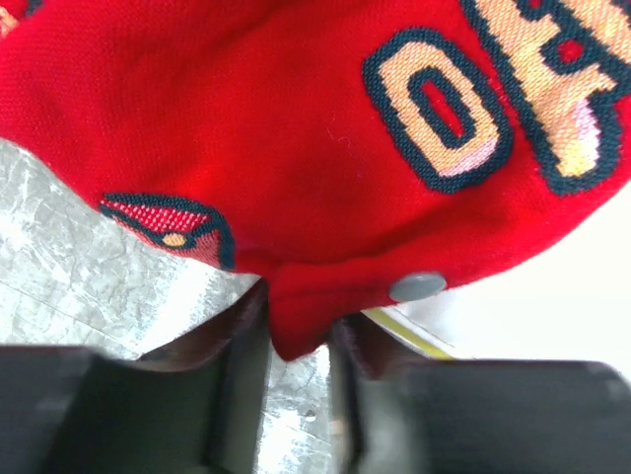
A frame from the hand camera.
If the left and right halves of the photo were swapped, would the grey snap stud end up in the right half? no
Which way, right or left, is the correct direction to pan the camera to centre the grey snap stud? right
